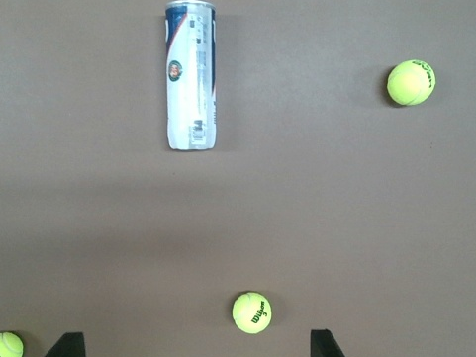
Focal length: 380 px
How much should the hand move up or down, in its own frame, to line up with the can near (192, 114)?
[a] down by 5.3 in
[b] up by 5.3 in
[b]
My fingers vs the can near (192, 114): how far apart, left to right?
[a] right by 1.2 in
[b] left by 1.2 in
[b]
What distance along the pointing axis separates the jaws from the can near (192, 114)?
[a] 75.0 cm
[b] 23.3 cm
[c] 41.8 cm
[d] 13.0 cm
[c]
